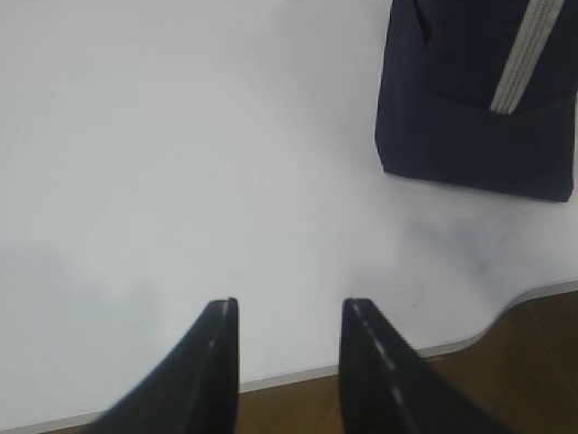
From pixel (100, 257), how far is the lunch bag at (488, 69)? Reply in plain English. The straight-line distance between pixel (100, 257) and the lunch bag at (488, 69) is 29.2 centimetres.
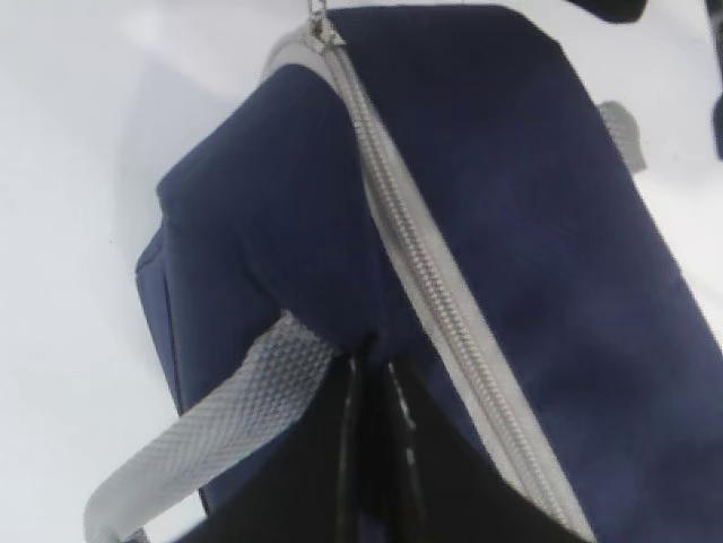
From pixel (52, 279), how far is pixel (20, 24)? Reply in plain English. The straight-line distance between pixel (52, 279) and pixel (20, 24) is 13.2 centimetres.
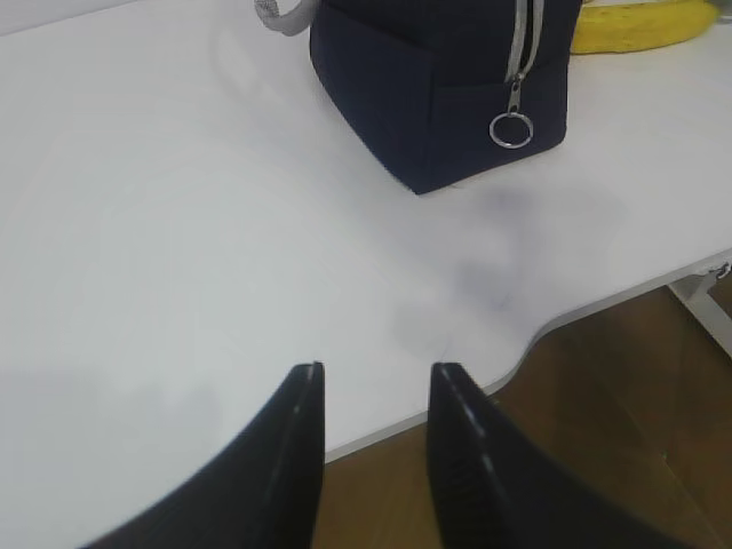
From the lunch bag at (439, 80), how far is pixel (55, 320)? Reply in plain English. The straight-line distance between the lunch bag at (439, 80) and pixel (55, 320) is 30.9 centimetres.
